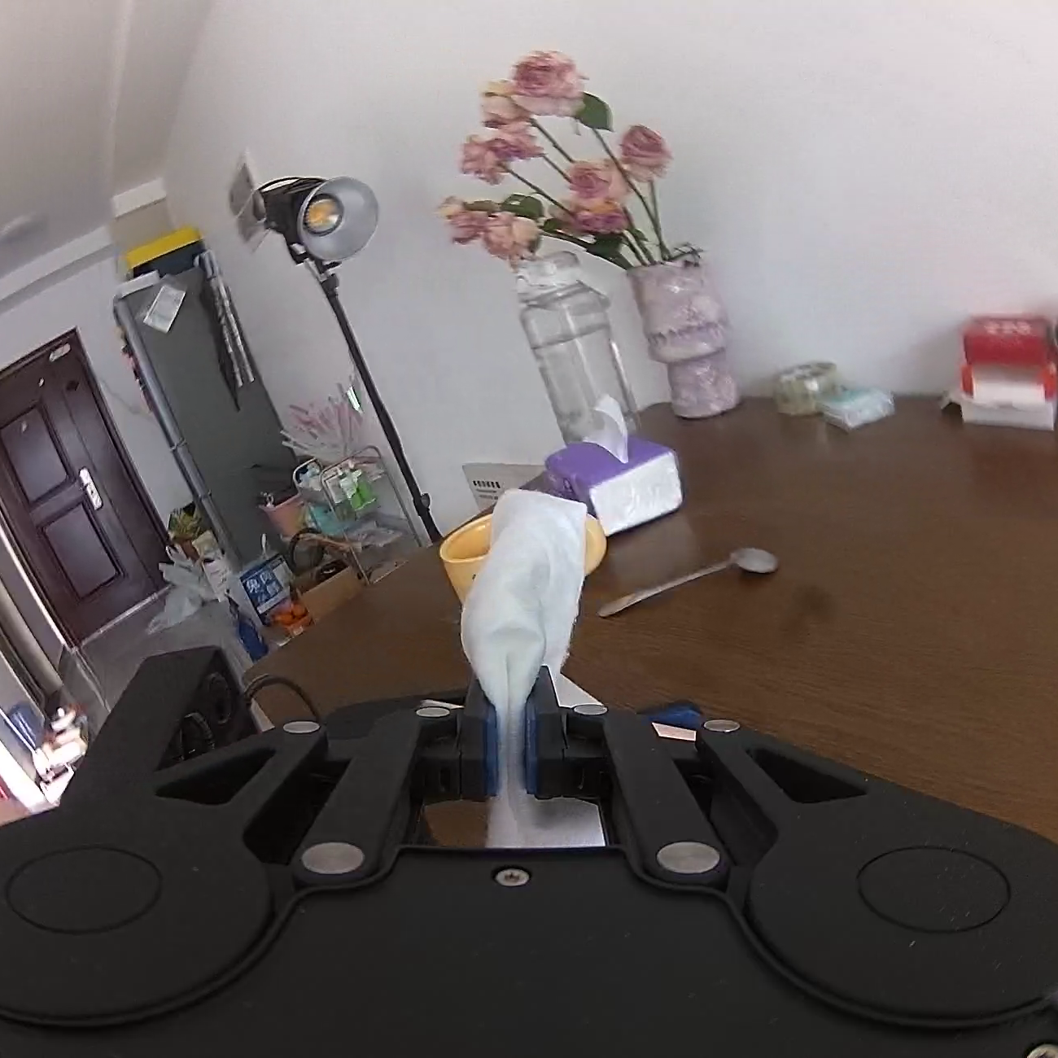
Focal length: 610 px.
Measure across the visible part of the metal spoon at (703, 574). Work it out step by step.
Physical size ≈ 13.3 cm
Edge pixels: (622, 596), (774, 555)
Size in the image = √((774 - 622)² + (596 - 555)²) = 157 px
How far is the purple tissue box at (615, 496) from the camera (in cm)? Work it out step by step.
Physical size ≈ 7.9 cm
Edge pixels: (609, 452), (621, 530)
Size in the image = √((621 - 609)² + (530 - 452)²) = 79 px
Depth = focal length · physical size / size in the image = 610 · 7.9 / 79 = 61.0 cm
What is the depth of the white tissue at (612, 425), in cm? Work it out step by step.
Physical size ≈ 5.1 cm
Edge pixels: (605, 450), (619, 402)
Size in the image = √((619 - 605)² + (450 - 402)²) = 50 px
Depth = focal length · physical size / size in the image = 610 · 5.1 / 50 = 62.2 cm
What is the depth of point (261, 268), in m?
1.991
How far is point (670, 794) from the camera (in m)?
0.067
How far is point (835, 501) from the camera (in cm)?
51.0
